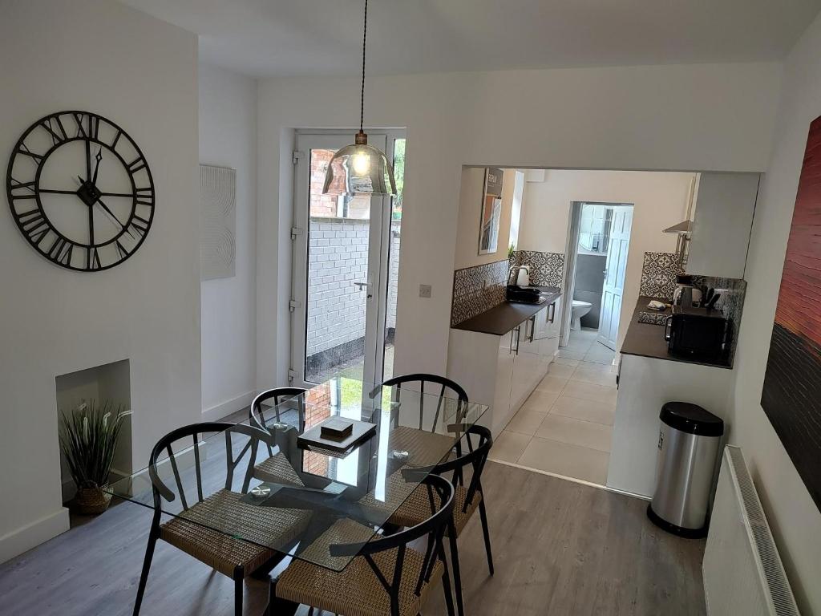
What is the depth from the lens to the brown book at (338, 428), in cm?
246.9
